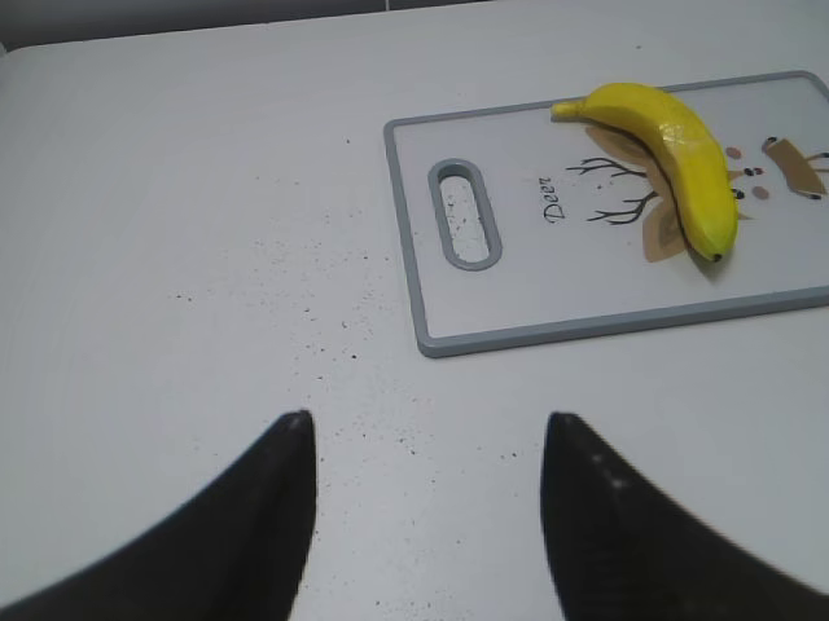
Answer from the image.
The gap between the jaw tips and the grey-rimmed board @ <574, 274> is about 0.32 m.
